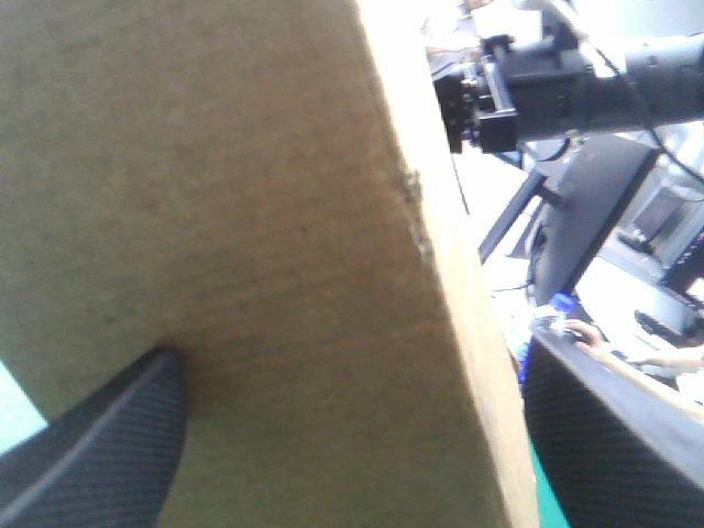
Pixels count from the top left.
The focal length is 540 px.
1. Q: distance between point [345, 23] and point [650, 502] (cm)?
8.4 centimetres
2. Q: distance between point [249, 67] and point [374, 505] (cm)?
9.8 centimetres
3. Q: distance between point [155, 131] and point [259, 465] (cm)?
7.7 centimetres
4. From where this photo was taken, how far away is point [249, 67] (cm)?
9.5 centimetres
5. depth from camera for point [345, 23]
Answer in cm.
9.1 centimetres
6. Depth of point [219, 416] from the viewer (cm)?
12.2 centimetres
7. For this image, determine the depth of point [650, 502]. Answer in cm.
7.4 centimetres
